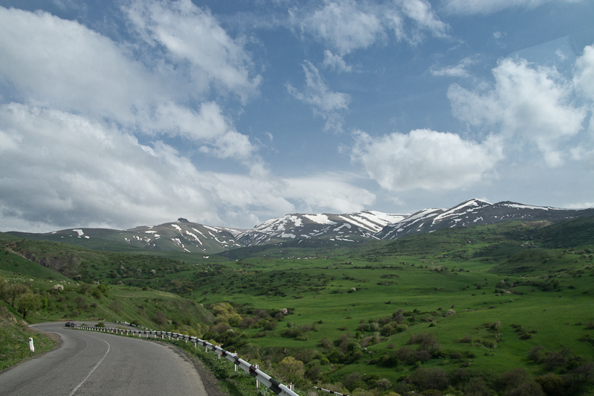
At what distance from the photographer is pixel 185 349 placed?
25.3 m

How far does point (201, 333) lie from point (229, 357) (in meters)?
70.8

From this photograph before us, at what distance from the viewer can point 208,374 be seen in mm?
15781

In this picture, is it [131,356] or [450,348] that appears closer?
[131,356]

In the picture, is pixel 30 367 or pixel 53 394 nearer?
pixel 53 394

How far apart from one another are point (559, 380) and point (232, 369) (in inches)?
1593

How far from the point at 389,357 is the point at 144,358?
41132 millimetres

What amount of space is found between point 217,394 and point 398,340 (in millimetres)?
55813

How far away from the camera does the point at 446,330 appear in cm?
6238

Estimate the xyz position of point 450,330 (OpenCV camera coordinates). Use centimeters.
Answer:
(3016, 2586, 6222)

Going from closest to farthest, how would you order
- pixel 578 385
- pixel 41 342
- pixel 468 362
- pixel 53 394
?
pixel 53 394 → pixel 41 342 → pixel 578 385 → pixel 468 362

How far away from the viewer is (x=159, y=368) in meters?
16.4

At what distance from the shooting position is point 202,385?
43.7 feet

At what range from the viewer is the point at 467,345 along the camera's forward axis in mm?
52344

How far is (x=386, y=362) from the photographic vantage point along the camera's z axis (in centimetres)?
4897

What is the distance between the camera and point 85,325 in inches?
2221

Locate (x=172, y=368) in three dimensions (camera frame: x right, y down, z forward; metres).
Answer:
(-6.56, 8.92, 16.67)

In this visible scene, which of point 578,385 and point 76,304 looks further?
point 76,304

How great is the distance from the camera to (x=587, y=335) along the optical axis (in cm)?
5159

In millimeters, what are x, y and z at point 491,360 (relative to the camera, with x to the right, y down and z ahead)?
(27471, 22910, 44781)

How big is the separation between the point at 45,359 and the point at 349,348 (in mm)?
51834

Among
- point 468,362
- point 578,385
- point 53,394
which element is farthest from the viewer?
point 468,362

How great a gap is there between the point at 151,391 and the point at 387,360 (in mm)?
45793
